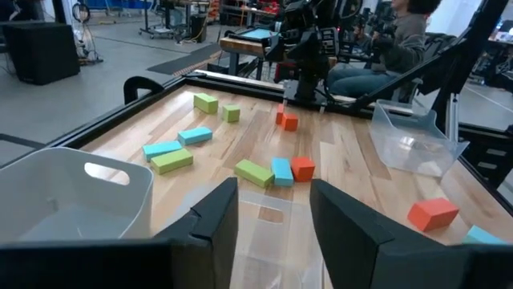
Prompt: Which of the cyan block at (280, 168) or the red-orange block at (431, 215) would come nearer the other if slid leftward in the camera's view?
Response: The red-orange block.

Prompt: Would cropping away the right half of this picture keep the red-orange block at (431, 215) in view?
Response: No.

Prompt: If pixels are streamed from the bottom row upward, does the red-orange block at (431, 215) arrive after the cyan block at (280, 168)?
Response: No.

